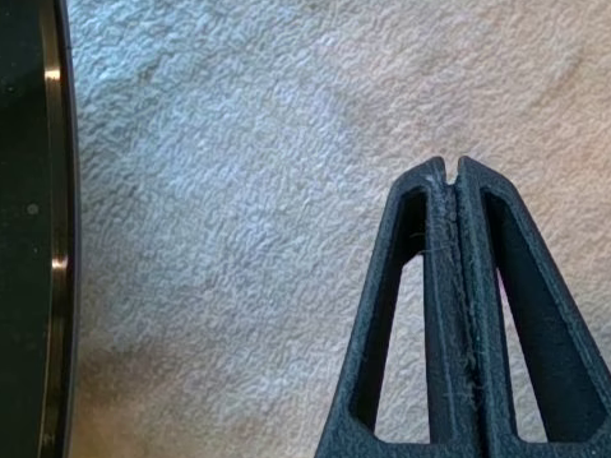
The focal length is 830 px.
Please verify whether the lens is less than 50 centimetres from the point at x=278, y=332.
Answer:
Nope
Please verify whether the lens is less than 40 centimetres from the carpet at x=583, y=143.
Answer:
Nope
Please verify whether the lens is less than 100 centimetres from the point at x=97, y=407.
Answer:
Yep
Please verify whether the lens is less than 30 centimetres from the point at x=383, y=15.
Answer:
Nope
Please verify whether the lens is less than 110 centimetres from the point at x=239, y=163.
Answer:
Yep
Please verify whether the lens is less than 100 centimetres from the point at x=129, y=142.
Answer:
Yep
